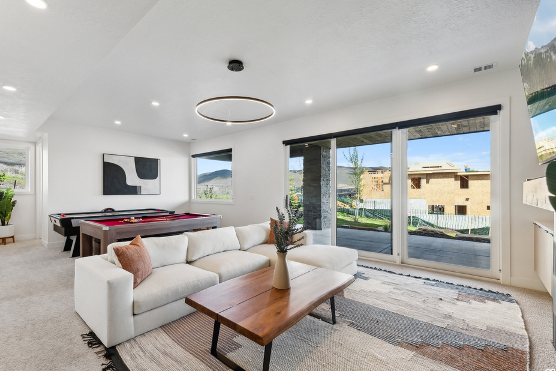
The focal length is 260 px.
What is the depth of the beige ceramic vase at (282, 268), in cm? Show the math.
Opposite edges: (281, 252), (281, 289)
Physical size ≈ 30.0 cm
Size in the image = 289 - 252 = 37 px
Distance from the camera = focal length * physical size / size in the image = 260 * 30.0 / 37 = 210.8 cm
